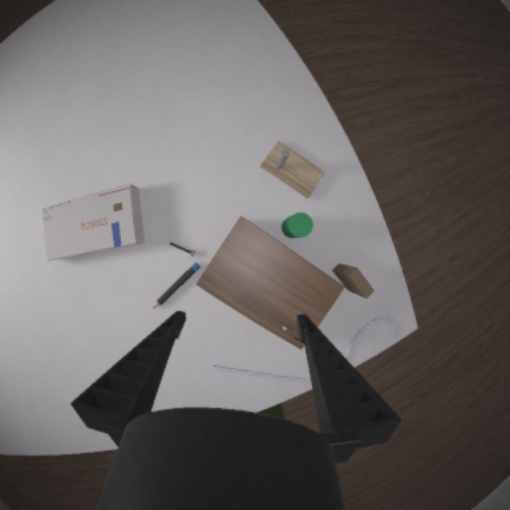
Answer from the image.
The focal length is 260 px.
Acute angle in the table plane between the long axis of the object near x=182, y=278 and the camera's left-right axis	42°
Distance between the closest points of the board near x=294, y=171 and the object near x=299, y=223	32 mm
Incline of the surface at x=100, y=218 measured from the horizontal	0°
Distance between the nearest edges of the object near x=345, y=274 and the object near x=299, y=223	69 mm
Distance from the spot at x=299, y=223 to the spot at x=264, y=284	82 mm
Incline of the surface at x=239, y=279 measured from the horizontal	0°
